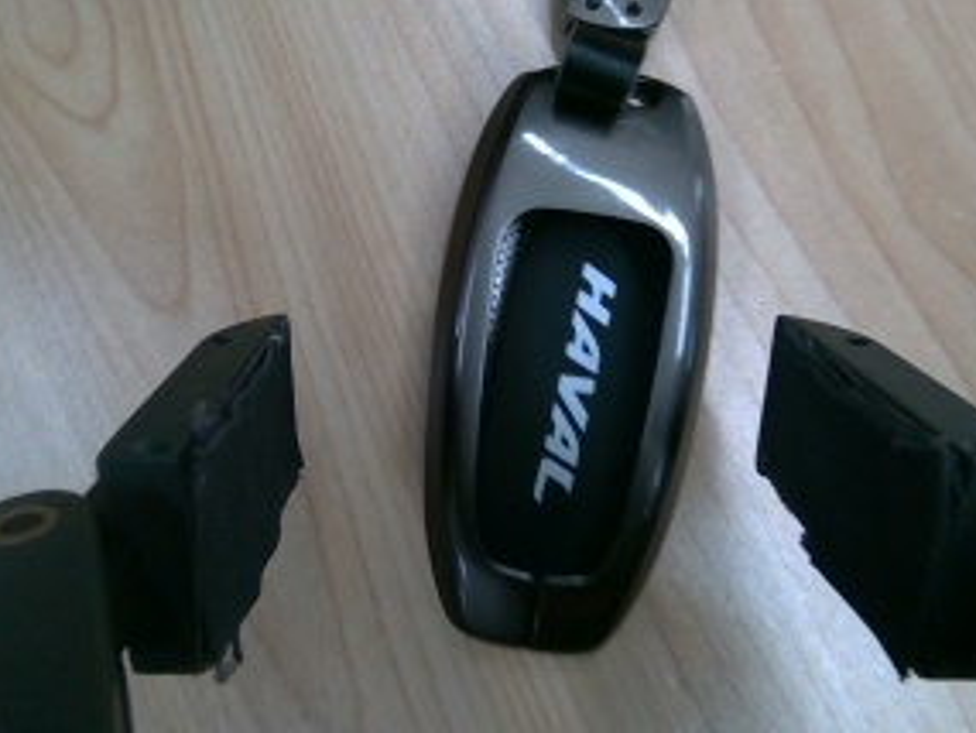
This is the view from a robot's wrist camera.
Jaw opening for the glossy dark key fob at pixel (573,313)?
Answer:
around 39 millimeters
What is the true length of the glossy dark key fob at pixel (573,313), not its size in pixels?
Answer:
around 78 millimeters
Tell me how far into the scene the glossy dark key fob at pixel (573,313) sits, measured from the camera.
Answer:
around 111 millimeters
